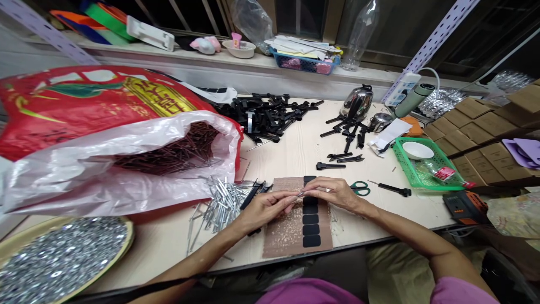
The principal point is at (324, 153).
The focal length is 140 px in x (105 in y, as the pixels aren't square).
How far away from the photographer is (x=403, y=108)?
2.013 ft

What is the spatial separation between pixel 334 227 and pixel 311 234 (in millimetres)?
67

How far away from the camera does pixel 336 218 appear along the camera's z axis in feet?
1.195

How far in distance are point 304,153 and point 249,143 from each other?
197mm

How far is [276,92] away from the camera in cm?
68.0

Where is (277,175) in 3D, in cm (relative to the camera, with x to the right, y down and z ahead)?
(-14.4, 9.0, 42.0)

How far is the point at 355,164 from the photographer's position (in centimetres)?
49.2

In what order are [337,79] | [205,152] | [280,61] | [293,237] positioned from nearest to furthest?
[293,237] < [205,152] < [280,61] < [337,79]

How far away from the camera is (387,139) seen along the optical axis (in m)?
0.587

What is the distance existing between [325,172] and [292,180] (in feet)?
0.361

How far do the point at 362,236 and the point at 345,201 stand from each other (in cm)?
19.0

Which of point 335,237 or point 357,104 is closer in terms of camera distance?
point 335,237

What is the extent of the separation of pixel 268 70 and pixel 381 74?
55.7 cm

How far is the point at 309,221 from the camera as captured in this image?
0.333 meters

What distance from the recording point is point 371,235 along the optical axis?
353 mm

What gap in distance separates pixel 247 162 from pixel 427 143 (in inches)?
27.11

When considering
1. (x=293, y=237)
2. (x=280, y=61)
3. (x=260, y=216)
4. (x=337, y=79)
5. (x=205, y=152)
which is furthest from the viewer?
(x=337, y=79)

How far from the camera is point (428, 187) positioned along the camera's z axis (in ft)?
1.370

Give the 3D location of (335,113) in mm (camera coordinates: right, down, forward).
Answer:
(58, -269, 682)

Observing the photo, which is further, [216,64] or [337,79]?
[337,79]

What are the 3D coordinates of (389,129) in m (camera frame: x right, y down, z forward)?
(0.282, -0.136, 0.587)

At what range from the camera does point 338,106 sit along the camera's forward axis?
721 millimetres

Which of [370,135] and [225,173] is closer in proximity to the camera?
[225,173]
